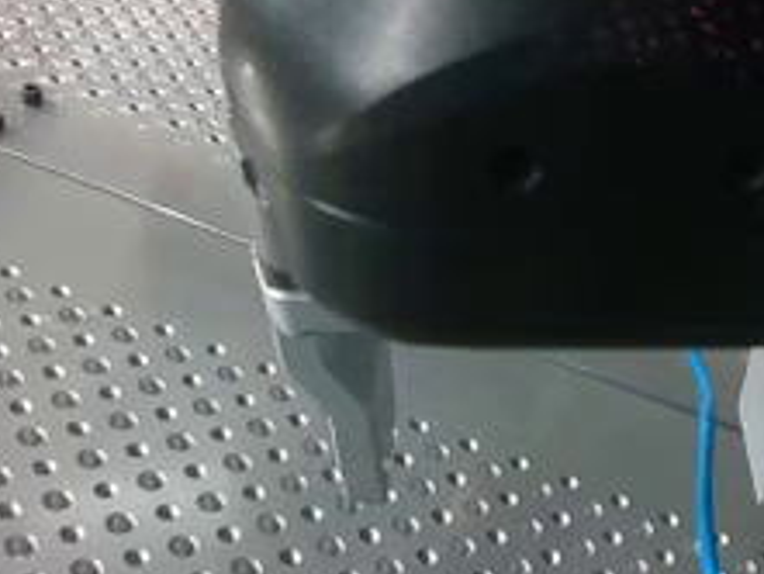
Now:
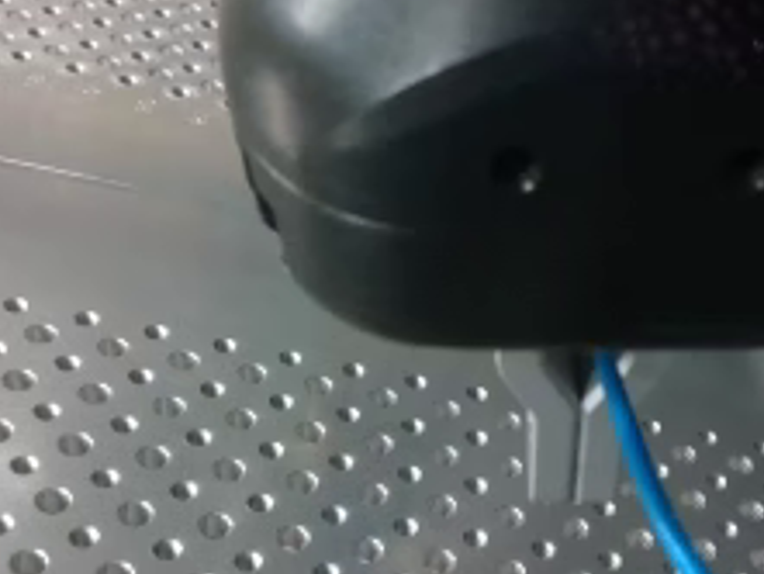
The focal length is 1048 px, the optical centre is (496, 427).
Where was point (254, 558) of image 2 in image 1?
out of view
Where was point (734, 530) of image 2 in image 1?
out of view
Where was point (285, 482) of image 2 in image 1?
[449, 545]
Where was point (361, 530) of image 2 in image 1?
out of view
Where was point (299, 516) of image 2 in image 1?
out of view
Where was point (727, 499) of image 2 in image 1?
out of view
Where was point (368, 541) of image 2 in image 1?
out of view
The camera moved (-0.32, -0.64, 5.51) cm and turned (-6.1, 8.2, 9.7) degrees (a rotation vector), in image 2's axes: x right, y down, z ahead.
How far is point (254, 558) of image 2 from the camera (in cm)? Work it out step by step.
In image 1: out of view, so can't triangulate
Estimated depth ≈ 27.2 cm
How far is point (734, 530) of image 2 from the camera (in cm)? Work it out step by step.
In image 1: out of view, so can't triangulate
Estimated depth ≈ 32.5 cm
